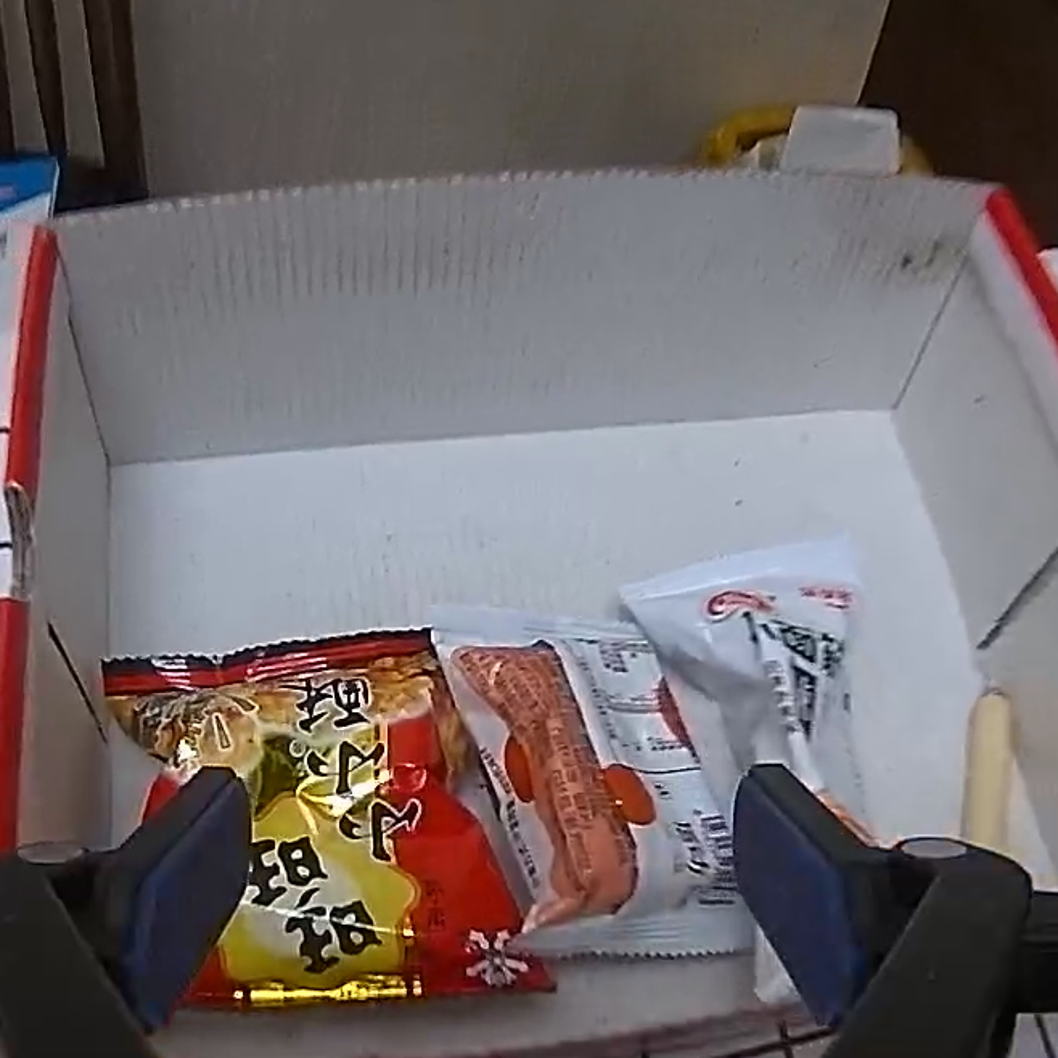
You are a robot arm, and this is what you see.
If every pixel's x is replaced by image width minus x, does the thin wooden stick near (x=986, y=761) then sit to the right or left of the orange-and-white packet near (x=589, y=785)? left
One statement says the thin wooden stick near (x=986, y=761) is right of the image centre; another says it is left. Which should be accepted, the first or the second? the first
